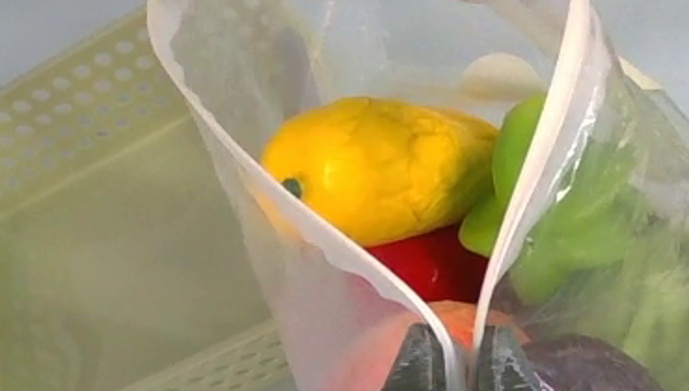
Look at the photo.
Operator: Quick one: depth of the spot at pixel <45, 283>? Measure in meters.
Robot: 0.544 m
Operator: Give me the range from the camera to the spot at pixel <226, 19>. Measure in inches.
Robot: 9.4 in
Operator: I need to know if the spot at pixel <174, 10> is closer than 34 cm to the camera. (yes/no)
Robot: yes
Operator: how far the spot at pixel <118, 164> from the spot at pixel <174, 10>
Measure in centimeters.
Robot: 34.3 cm
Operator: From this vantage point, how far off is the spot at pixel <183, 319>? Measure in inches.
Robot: 18.9 in
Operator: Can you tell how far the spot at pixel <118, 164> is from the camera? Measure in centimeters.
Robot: 55.3 cm
